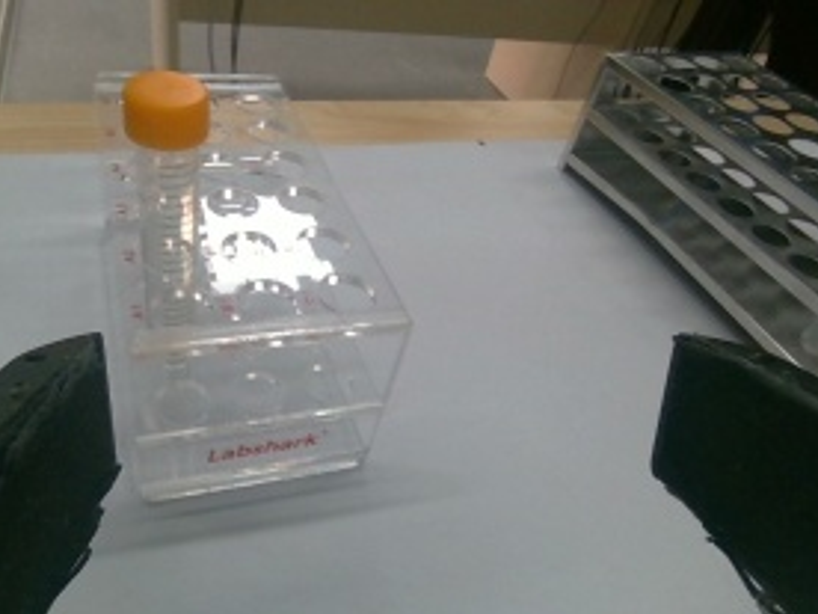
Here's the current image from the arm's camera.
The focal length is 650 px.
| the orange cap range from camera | 15.0 centimetres. |
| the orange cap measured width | 1.9 centimetres. |
